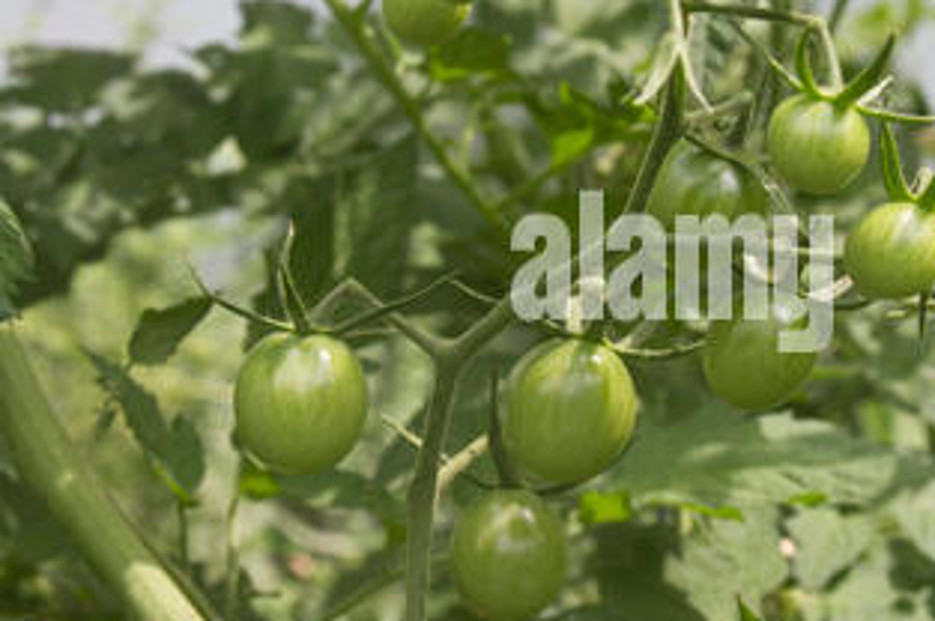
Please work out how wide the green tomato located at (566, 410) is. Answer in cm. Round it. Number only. 2
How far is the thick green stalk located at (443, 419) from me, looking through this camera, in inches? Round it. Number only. 15
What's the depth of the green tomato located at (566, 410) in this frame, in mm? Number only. 361
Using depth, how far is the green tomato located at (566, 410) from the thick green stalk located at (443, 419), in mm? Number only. 34
